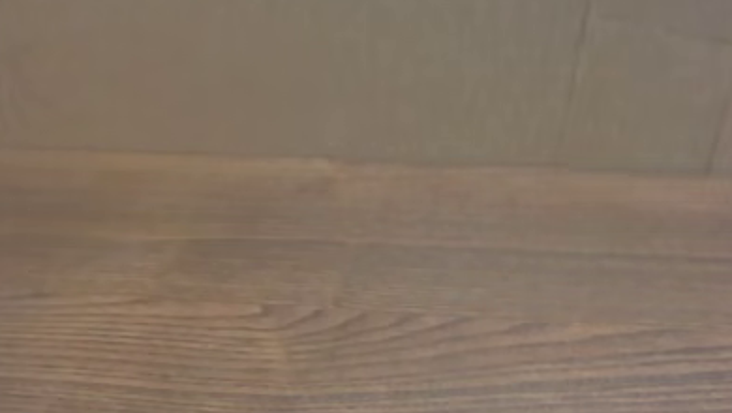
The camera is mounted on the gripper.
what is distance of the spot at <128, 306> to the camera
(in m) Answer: 0.396
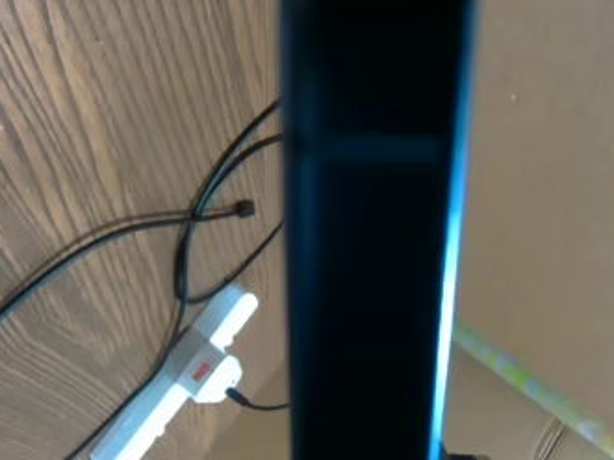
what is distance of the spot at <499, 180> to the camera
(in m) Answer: 0.726
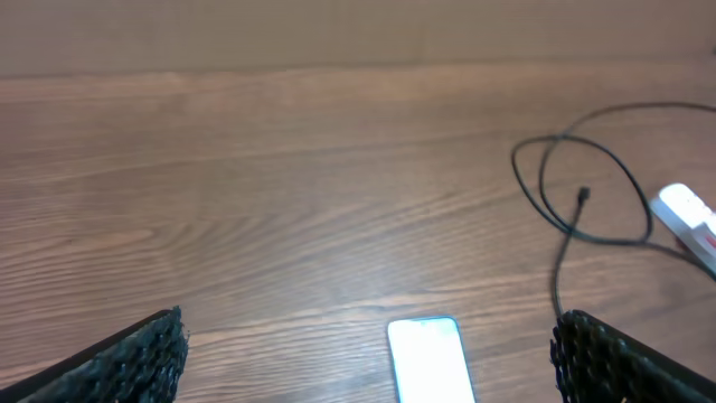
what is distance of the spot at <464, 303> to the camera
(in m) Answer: 0.411
